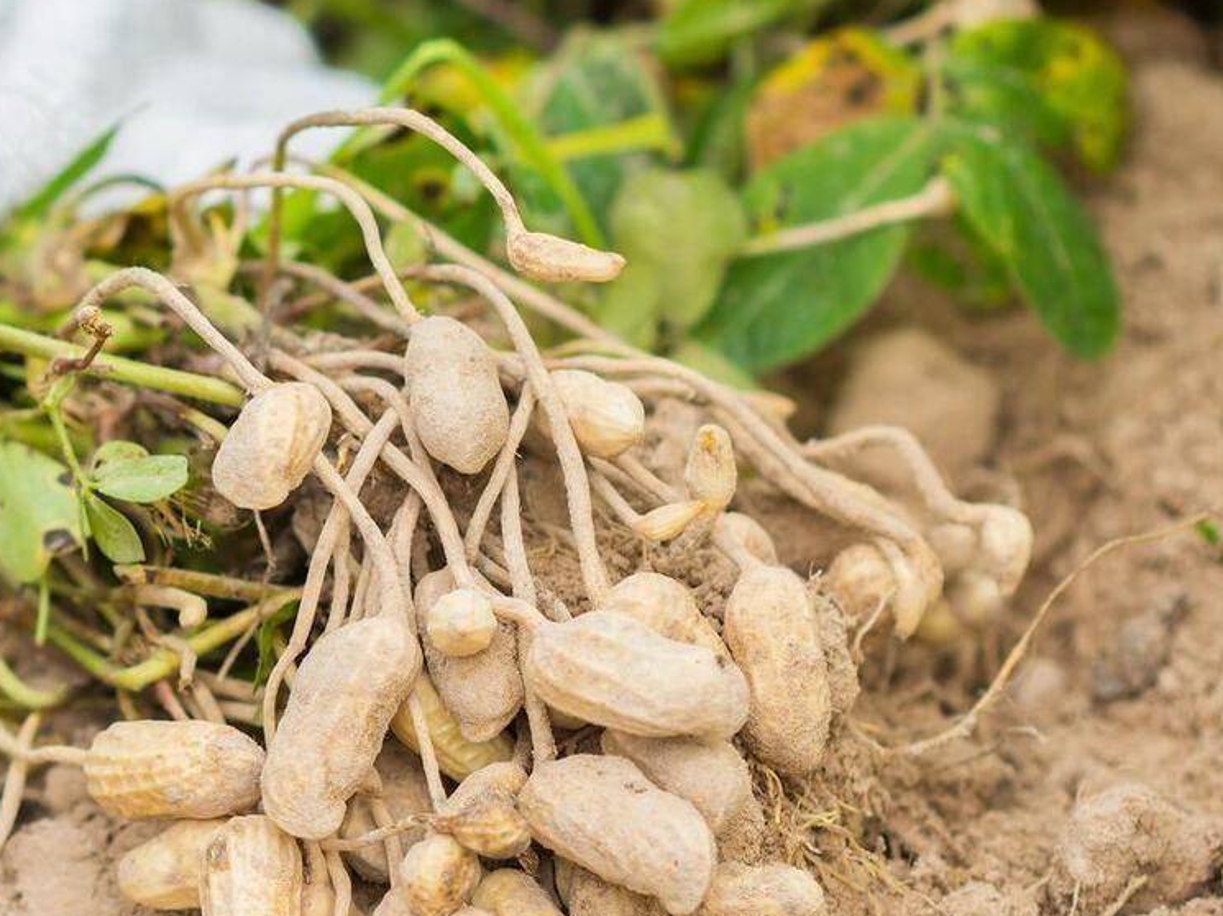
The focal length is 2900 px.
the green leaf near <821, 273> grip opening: 3.2 cm
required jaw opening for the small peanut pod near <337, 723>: 1.5 cm
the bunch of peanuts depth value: 43.8 cm
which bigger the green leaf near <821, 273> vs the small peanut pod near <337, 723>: the green leaf
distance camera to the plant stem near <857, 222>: 54.8 cm
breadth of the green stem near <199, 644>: 0.4 cm
